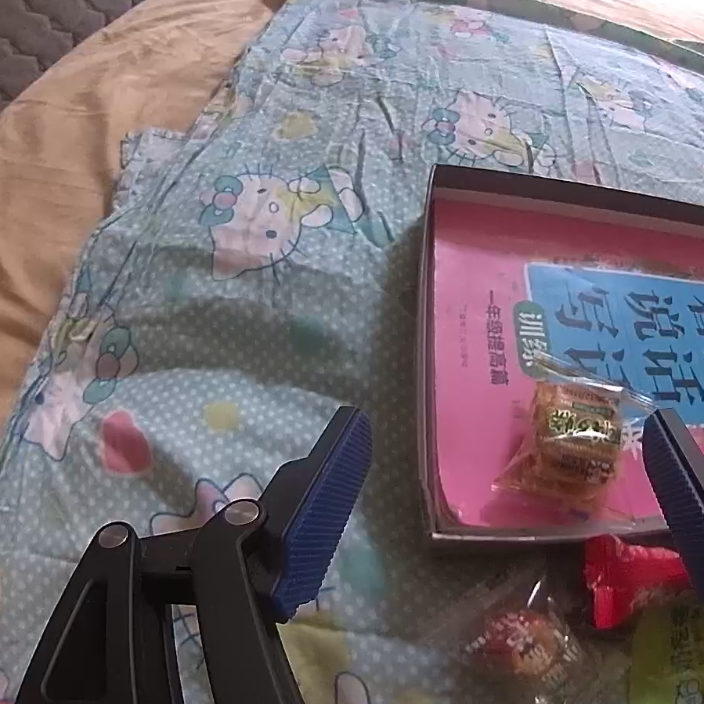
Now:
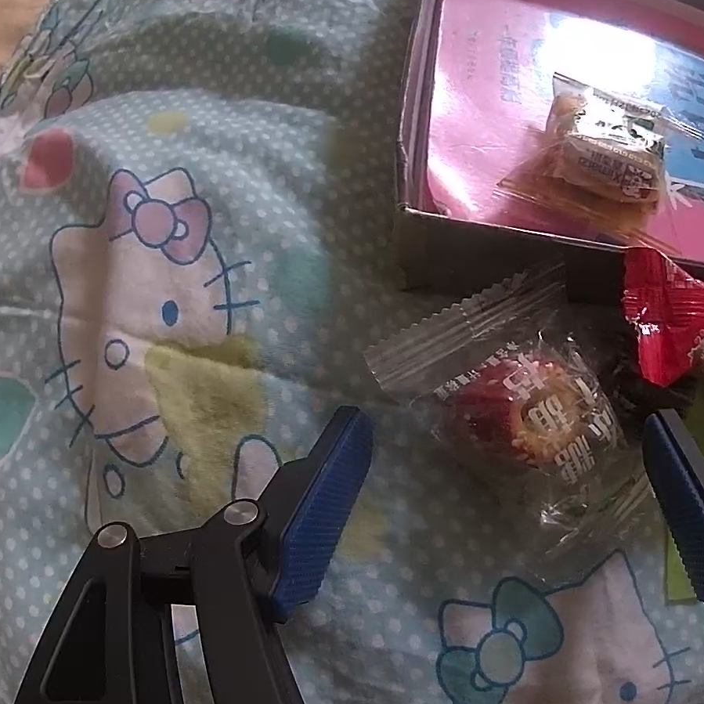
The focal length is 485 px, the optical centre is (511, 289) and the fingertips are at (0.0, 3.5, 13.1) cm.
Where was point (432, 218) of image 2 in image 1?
[450, 539]
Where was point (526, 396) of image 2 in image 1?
[521, 648]
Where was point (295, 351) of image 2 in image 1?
[366, 617]
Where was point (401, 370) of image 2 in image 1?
[439, 622]
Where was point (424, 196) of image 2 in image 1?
[440, 508]
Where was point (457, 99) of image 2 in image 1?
[455, 391]
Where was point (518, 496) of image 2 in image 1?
[521, 690]
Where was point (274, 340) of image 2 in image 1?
[350, 612]
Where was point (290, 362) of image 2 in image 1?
[363, 624]
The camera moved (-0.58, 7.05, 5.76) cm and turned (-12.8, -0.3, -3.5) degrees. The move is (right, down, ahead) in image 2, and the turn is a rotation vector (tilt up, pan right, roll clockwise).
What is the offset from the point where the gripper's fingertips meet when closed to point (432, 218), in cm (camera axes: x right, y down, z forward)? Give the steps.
Match in image 1: (450, 539)
Lens distortion: too large to triangulate
Depth ≈ 11.9 cm
Right of the camera = (x - centre x) × depth / focal length = (432 - 511) × 11.9 / 485 = -1.9 cm
Down from the camera = (y - centre y) × depth / focal length = (218 - 289) × 11.9 / 485 = -1.7 cm
Offset = (right, down, depth) - fingertips = (-1.9, -1.7, 11.9) - (0.0, 3.5, 13.1) = (-1.9, -5.2, -1.2) cm
Is that point where the fingertips would close? no
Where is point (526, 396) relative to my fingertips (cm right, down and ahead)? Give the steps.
Match in image 1: (521, 648)
Lens distortion: too large to triangulate
Depth ≈ 10.8 cm
Right of the camera = (x - centre x) × depth / focal length = (526 - 511) × 10.8 / 485 = 0.3 cm
Down from the camera = (y - centre y) × depth / focal length = (396 - 289) × 10.8 / 485 = 2.4 cm
Offset = (right, down, depth) - fingertips = (0.3, 2.4, 10.8) - (0.0, 3.5, 13.1) = (0.3, -1.1, -2.3) cm
Is that point where the fingertips would close? maybe
